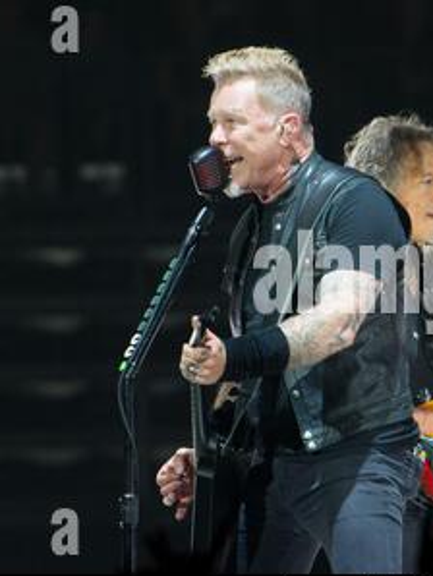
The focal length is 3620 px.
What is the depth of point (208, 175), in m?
6.781
